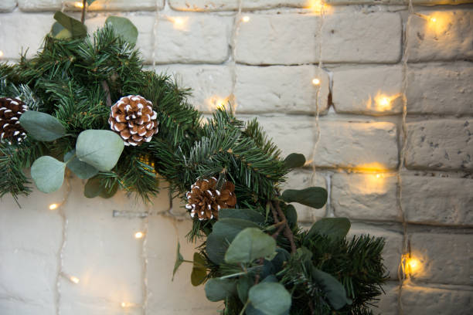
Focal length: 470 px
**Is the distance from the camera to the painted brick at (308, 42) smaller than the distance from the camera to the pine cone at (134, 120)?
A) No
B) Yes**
A

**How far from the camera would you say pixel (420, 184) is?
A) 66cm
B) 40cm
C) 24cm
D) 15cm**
A

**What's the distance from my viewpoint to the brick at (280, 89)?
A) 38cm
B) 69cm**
B

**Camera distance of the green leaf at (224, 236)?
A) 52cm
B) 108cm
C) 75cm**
A

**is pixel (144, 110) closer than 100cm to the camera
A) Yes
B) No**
A

